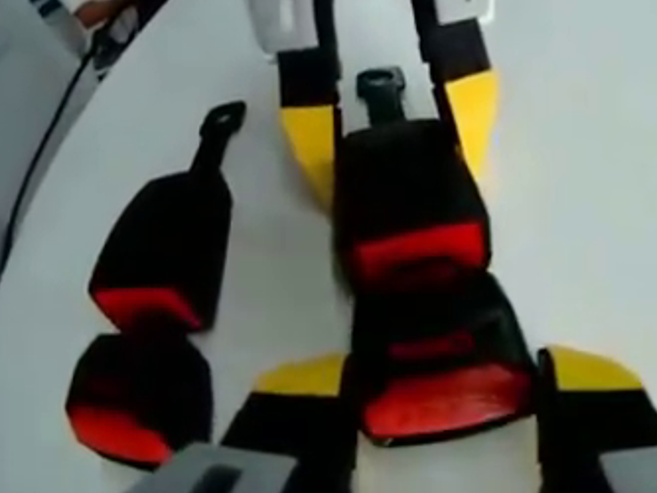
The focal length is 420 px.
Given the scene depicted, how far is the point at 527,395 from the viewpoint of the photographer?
0.098m

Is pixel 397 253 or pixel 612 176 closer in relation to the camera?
pixel 397 253

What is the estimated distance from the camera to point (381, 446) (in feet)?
0.393

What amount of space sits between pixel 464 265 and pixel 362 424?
6.0 cm

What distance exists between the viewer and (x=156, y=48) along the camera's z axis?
1.232 ft

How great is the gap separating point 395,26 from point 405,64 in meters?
0.064

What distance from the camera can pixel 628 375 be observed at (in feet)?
0.254

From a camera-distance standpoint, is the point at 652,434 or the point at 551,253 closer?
the point at 652,434

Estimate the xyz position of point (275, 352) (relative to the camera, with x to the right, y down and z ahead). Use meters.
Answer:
(-0.020, 0.038, 0.148)

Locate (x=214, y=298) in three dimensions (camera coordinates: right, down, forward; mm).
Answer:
(-45, 21, 158)

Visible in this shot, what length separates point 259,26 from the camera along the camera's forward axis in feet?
0.467

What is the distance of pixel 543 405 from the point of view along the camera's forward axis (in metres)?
0.085

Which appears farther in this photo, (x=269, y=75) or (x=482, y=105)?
(x=269, y=75)

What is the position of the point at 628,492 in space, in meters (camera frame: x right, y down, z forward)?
(0.043, 0.043, 0.046)

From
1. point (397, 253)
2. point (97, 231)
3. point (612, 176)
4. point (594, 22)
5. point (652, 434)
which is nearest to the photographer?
point (652, 434)

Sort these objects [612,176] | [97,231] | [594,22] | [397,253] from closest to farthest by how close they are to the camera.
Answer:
[397,253], [612,176], [97,231], [594,22]

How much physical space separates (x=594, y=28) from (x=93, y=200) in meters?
0.378

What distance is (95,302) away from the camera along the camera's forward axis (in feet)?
0.471

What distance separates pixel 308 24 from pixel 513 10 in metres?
0.236

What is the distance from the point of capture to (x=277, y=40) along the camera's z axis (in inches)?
5.66

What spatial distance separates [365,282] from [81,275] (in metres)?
0.158

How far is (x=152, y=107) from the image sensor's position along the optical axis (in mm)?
287
